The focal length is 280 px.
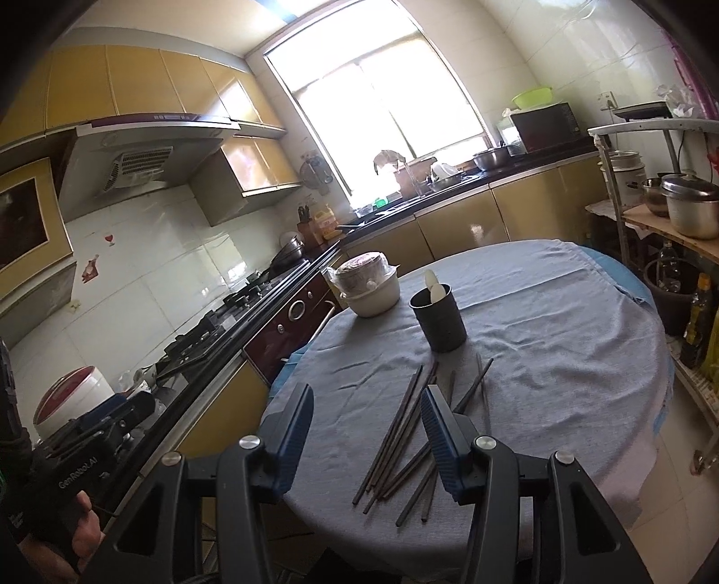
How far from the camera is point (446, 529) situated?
213 mm

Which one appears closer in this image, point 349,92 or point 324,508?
point 324,508

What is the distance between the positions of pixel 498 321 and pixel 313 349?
505 millimetres

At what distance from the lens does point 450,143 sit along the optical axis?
1592 mm

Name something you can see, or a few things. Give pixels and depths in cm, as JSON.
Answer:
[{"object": "grey-clothed counter", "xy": [561, 373], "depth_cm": 30.0}, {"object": "dark cup", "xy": [439, 320], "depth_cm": 45.7}]

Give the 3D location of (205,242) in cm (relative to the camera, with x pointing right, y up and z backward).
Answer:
(-87.7, 41.0, -131.2)

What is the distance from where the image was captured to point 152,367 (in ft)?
2.220

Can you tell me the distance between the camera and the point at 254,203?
153.9cm

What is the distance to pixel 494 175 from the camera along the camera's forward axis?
112.6cm

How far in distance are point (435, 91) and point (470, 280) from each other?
65.67 inches

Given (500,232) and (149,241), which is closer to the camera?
(149,241)

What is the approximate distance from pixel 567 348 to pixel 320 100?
2192 millimetres

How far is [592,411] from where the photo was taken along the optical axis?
0.226m

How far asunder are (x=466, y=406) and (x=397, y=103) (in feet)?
6.597

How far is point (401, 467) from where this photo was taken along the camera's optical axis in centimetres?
31.6

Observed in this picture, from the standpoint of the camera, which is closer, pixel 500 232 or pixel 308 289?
pixel 308 289

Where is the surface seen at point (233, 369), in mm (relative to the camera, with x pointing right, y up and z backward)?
(-332, -134, -643)

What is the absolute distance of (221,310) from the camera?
1265 mm
